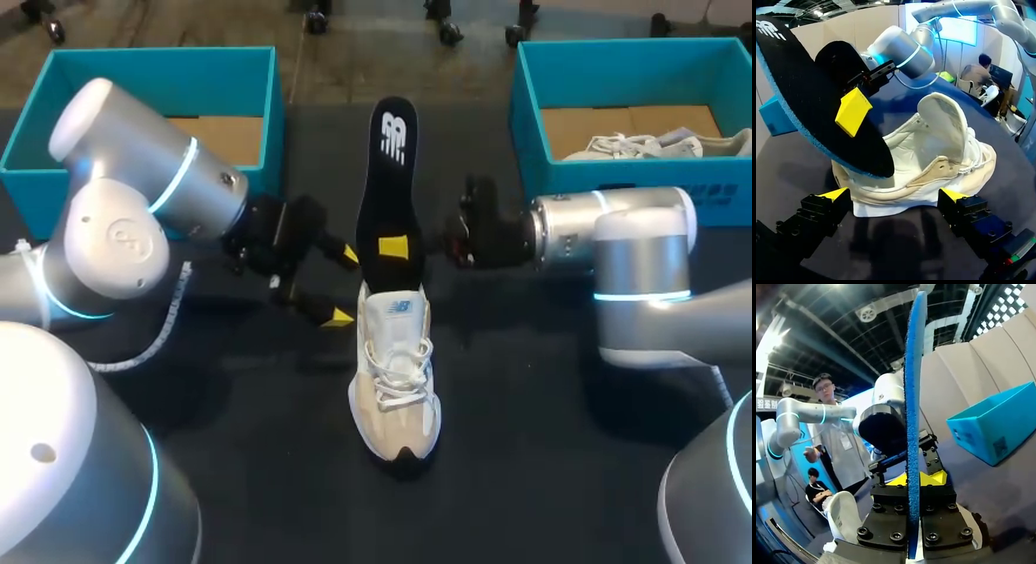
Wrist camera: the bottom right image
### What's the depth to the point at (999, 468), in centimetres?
It's roughly 20.3 cm from the lens.

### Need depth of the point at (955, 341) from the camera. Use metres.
It's roughly 4.848 m from the lens.

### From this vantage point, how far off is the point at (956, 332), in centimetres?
435.6 cm, roughly.

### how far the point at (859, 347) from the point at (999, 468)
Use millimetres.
Roughly 5842 mm.

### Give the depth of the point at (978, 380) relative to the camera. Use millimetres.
The camera is 1519 mm from the point at (978, 380).

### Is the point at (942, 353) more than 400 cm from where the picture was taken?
no

